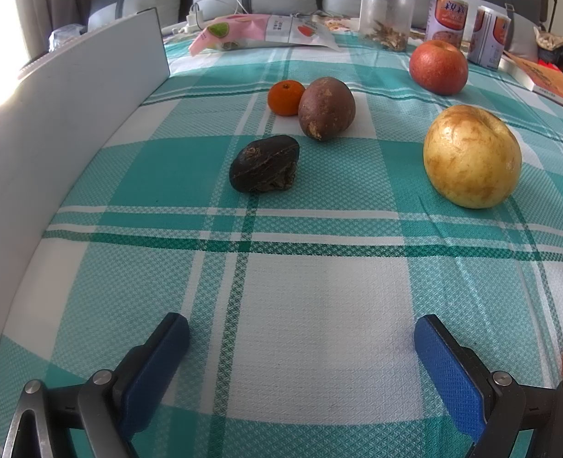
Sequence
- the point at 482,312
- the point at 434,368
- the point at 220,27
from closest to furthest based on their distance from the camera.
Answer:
the point at 434,368 < the point at 482,312 < the point at 220,27

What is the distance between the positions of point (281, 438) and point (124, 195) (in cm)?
16.9

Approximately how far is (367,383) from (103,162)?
0.782 ft

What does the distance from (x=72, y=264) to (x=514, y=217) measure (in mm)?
279

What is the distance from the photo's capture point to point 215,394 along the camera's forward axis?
0.10 meters

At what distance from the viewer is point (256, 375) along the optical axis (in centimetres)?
9.9

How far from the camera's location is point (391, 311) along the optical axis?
0.11m

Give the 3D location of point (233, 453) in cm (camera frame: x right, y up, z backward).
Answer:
(-1.9, -8.2, -7.9)

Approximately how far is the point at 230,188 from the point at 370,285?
0.10 meters

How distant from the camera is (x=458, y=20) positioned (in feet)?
0.95

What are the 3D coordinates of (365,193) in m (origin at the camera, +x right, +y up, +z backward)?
(0.047, 0.021, -0.156)

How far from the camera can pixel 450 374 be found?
0.229 feet

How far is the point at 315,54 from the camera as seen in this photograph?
0.32 m

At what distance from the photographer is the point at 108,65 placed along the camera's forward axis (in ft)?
0.64

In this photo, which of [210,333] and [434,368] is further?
[210,333]

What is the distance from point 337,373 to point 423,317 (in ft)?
0.13

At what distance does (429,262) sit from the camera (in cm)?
12.4

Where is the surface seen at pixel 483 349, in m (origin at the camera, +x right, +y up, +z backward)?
(0.088, -0.052, -0.093)

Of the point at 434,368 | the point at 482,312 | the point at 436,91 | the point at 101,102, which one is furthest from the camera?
the point at 436,91

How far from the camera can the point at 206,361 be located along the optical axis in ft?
0.34

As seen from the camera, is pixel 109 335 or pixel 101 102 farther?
pixel 101 102

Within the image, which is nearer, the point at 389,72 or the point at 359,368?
the point at 359,368

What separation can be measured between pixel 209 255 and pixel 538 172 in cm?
26.7
